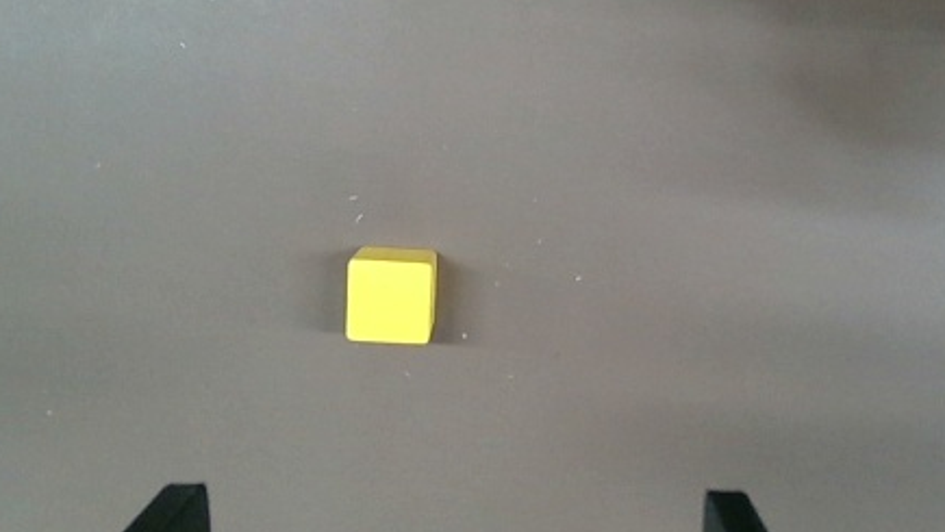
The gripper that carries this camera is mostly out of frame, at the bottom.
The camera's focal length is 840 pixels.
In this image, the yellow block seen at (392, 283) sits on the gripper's left.
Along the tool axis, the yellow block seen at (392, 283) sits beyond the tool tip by 32.1 centimeters.
